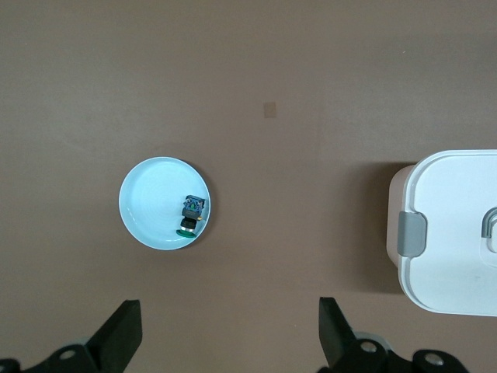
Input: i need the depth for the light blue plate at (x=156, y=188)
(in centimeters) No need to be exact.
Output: 60 cm
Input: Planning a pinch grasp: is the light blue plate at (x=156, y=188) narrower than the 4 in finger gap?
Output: no
